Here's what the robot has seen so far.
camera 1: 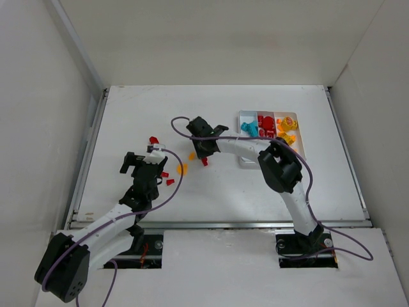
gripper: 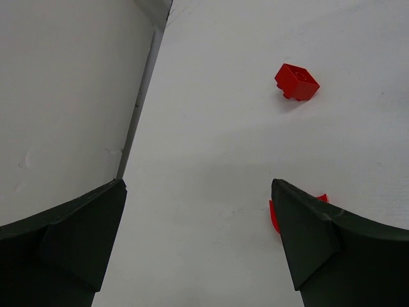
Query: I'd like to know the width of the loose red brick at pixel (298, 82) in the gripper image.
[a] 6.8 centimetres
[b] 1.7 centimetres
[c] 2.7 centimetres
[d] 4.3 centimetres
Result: d
